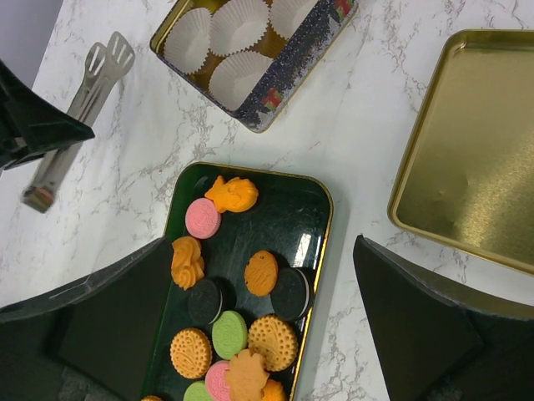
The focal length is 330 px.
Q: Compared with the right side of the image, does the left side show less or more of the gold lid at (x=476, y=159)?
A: Less
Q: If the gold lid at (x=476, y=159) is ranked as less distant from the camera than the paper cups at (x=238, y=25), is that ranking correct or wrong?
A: Correct
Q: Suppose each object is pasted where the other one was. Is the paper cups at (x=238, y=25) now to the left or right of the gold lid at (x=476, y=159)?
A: Right
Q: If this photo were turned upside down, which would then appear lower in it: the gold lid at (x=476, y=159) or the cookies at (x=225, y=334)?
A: The gold lid
